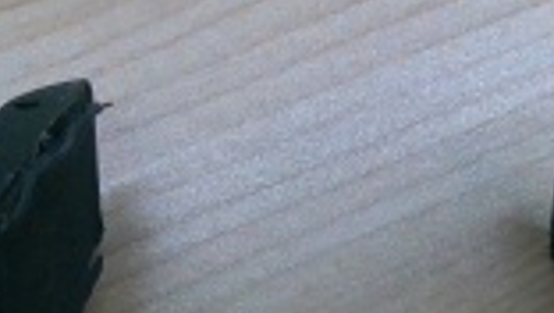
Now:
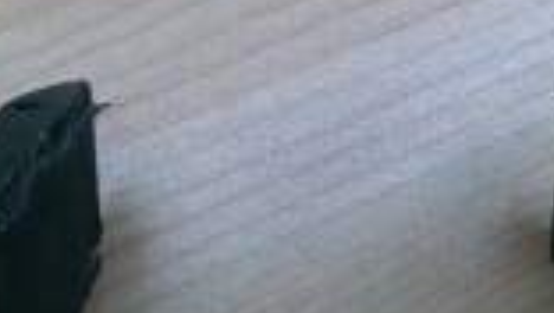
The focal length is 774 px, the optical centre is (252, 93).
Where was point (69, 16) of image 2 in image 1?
[105, 23]
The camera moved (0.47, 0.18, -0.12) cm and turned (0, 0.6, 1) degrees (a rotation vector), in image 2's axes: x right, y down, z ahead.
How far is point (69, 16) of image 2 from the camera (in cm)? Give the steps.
Same point in image 1: (105, 23)
Lens distortion: small
Corrected for the turn = (105, 23) rotated by (0, -0.6, -1) degrees = (95, 26)
Shift in x = 95 - 69 = 26 px
Pixels from centre = 95 - 252 = -157 px
Depth = (focal length * move right - pixels from centre * move ahead) / shift = (774 * 0.47 - (-157) * (-0.12)) / 26 = (363.78 - 18.84) / 26 = 344.94 / 26 = 13.3 cm
